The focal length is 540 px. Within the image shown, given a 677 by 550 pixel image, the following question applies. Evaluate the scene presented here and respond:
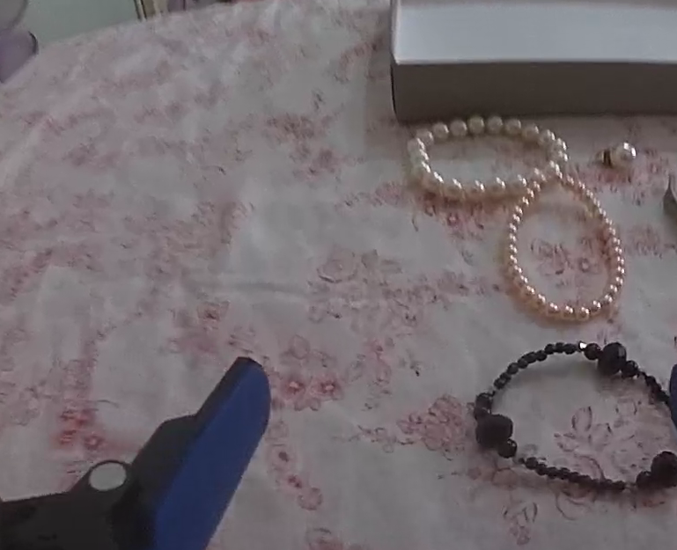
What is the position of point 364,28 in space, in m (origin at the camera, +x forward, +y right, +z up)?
(0.375, 0.013, 0.182)

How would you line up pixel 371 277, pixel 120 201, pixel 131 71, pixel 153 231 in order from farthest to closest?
pixel 131 71 → pixel 120 201 → pixel 153 231 → pixel 371 277

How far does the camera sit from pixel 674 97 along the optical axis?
0.237 metres

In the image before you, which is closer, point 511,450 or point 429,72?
point 511,450

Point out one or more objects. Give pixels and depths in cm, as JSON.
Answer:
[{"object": "floral bedspread", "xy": [140, 210], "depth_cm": 25.7}, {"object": "shallow grey tray", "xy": [615, 87], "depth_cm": 23.9}]

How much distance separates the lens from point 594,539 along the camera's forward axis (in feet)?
0.408

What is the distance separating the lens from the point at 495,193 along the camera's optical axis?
0.724 ft

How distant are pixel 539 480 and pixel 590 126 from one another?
7.53 inches

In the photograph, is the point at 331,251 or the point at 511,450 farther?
the point at 331,251

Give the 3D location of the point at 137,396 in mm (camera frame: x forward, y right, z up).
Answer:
(183, -74, -44)

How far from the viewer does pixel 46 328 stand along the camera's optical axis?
8.38 inches

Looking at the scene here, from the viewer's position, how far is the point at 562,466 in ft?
0.464

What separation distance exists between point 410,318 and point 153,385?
9.7 cm

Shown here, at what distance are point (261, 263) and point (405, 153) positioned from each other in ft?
0.298

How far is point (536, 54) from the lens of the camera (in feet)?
1.014

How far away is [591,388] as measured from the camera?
15.6 cm

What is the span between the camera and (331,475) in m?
0.154

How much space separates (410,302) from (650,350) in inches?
3.40
